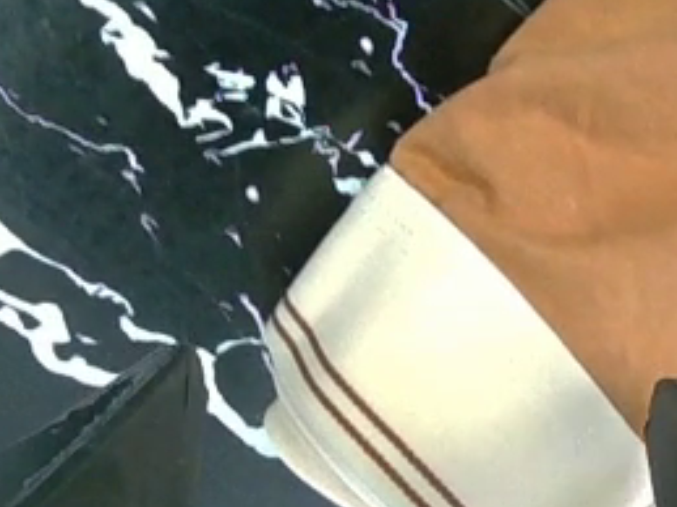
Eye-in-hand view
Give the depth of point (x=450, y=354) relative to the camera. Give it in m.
approx. 0.151 meters
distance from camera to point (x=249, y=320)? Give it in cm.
approx. 18.7 centimeters
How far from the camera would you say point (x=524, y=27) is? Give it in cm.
approx. 16.0 centimeters
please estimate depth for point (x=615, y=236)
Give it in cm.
approx. 15.1 centimeters
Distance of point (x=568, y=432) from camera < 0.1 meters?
no
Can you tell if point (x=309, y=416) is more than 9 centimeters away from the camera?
yes
